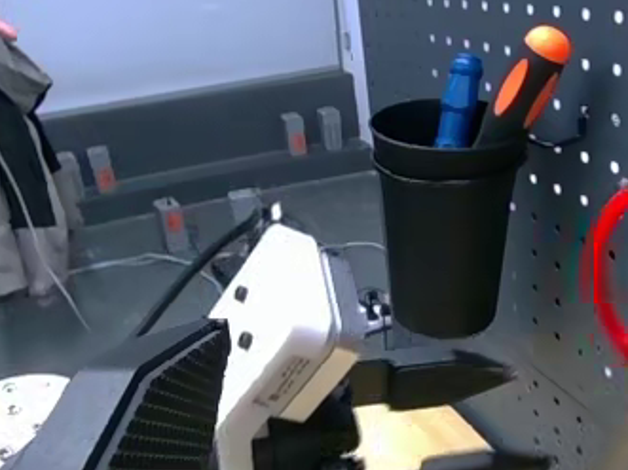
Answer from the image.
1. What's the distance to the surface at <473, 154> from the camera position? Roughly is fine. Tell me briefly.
The surface at <473, 154> sits 35 centimeters from the camera.
